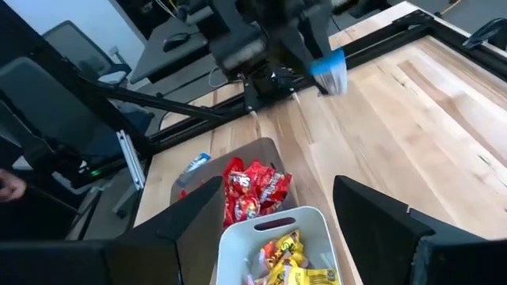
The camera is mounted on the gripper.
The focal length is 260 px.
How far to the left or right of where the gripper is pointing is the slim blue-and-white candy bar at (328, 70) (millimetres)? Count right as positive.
53
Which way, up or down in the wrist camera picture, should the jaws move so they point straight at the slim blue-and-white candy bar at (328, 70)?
up
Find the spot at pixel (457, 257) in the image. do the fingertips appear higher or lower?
higher
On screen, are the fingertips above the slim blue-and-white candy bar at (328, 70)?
no
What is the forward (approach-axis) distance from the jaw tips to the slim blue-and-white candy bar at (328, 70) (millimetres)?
146
